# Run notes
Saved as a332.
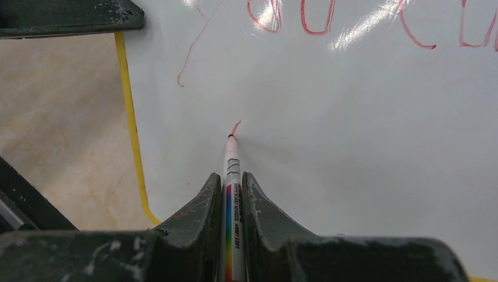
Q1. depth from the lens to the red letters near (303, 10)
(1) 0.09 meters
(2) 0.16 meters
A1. (2) 0.16 meters

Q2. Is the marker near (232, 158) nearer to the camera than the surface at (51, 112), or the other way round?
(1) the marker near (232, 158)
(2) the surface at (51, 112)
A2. (1) the marker near (232, 158)

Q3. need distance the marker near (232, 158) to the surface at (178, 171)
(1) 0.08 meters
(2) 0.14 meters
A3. (1) 0.08 meters

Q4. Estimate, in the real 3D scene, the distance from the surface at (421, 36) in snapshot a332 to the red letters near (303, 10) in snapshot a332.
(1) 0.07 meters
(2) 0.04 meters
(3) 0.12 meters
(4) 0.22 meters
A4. (1) 0.07 meters

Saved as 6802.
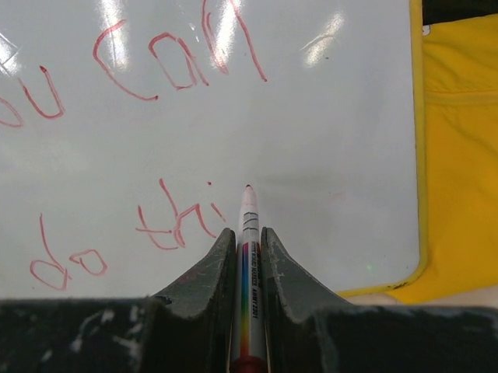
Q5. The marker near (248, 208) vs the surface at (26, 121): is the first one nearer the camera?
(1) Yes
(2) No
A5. (1) Yes

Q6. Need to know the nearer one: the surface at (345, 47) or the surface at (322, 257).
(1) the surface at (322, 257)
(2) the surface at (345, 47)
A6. (2) the surface at (345, 47)

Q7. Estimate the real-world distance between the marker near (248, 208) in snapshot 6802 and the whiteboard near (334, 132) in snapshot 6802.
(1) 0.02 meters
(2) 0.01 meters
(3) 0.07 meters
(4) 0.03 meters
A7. (3) 0.07 meters

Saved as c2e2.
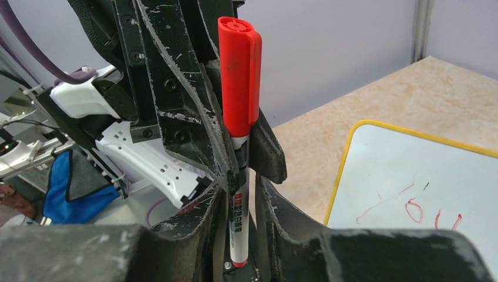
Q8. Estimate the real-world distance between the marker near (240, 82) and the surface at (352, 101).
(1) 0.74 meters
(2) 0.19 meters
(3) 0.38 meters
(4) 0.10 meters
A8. (1) 0.74 meters

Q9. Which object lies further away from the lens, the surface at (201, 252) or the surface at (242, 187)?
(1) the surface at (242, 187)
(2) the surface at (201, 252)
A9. (1) the surface at (242, 187)

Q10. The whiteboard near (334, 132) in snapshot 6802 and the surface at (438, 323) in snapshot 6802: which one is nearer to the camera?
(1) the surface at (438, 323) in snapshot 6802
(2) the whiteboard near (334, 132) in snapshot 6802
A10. (1) the surface at (438, 323) in snapshot 6802

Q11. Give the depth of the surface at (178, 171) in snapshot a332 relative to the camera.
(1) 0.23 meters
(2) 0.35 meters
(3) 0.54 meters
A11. (1) 0.23 meters

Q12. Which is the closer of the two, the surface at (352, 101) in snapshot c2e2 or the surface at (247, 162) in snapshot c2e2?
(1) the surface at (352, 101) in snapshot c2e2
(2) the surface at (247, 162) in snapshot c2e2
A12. (2) the surface at (247, 162) in snapshot c2e2

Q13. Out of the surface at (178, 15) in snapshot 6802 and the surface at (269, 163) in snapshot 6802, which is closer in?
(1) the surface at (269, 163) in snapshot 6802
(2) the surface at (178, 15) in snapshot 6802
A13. (2) the surface at (178, 15) in snapshot 6802

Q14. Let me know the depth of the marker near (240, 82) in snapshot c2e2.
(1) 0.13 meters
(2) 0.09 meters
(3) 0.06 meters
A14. (2) 0.09 meters

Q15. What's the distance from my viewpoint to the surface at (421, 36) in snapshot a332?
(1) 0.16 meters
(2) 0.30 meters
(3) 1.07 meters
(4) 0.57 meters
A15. (1) 0.16 meters

